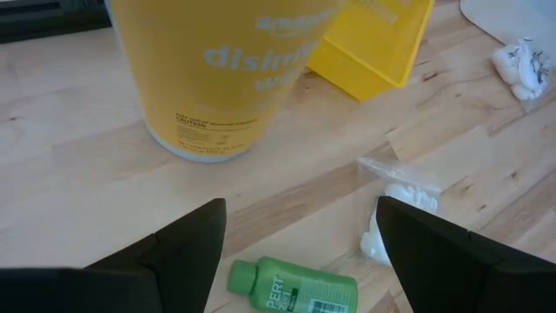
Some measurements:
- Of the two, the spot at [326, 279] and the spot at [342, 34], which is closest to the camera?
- the spot at [326, 279]
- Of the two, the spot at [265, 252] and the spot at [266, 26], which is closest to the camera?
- the spot at [266, 26]
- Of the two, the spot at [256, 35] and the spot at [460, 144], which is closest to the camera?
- the spot at [256, 35]
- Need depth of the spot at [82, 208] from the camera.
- 0.208m
